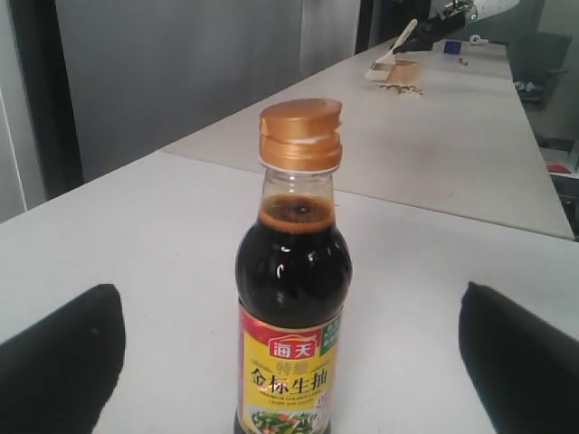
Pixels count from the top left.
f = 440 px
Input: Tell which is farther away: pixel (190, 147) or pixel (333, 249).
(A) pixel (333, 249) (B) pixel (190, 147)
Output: (B) pixel (190, 147)
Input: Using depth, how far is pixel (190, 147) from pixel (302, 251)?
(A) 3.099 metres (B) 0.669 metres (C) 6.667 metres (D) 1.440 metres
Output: (B) 0.669 metres
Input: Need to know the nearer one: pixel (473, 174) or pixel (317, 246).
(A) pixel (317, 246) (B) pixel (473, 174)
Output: (A) pixel (317, 246)
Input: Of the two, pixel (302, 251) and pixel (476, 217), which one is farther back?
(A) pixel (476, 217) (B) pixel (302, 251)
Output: (A) pixel (476, 217)
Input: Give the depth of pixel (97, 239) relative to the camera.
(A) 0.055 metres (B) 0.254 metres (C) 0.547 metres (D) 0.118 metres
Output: (C) 0.547 metres
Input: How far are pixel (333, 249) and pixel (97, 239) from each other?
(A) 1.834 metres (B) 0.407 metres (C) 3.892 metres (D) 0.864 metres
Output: (B) 0.407 metres
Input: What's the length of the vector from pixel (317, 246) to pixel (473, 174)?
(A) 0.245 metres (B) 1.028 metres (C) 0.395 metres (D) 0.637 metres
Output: (D) 0.637 metres
